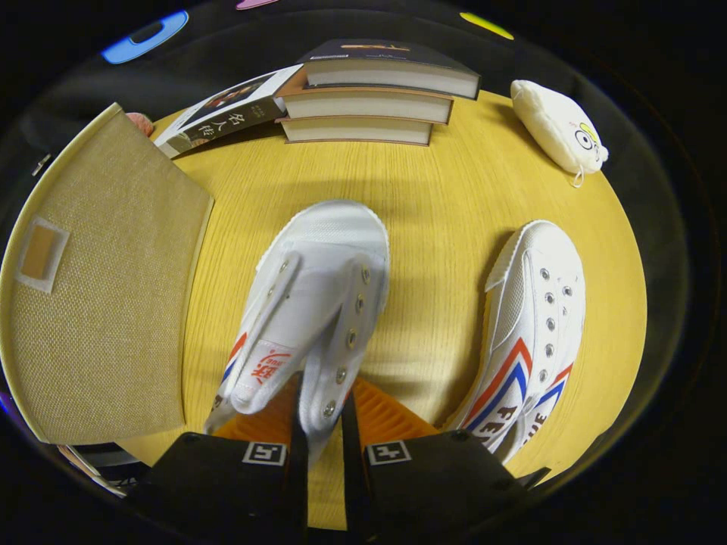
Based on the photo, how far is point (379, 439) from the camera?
0.245 feet

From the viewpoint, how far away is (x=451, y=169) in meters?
0.231

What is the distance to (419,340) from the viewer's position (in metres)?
0.178

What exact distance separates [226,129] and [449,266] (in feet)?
1.005

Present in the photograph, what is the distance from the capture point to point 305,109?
0.650ft

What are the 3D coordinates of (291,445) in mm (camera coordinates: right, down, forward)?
(-23, 72, 66)

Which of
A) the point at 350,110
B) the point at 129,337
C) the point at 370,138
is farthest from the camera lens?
the point at 370,138

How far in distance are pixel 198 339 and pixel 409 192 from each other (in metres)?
0.253

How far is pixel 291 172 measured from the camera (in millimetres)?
238

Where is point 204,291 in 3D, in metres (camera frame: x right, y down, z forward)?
(-0.148, 0.020, 0.199)

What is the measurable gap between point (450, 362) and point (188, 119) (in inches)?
18.96

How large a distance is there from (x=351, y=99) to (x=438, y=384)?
11.70 inches

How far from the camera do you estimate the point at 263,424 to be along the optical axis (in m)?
0.078

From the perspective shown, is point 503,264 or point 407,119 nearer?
point 503,264

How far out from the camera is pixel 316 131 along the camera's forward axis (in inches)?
9.22

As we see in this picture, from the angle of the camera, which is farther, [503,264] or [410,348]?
[410,348]

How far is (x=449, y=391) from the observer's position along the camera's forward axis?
0.163 metres

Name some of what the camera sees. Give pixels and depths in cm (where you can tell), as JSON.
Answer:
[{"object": "tilted book", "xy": [230, 110], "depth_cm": 19.4}, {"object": "wooden table", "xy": [442, 197], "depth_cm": 21.8}, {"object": "white plush pouch", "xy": [556, 125]}]
